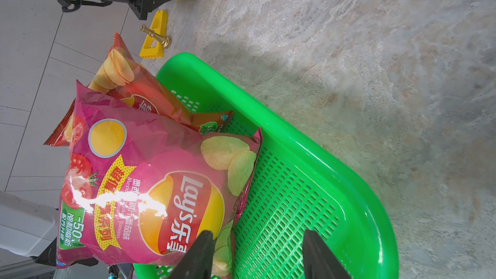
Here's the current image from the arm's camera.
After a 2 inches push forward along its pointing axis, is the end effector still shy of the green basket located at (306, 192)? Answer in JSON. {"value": true}
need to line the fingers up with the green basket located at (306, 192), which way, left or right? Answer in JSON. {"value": "right"}
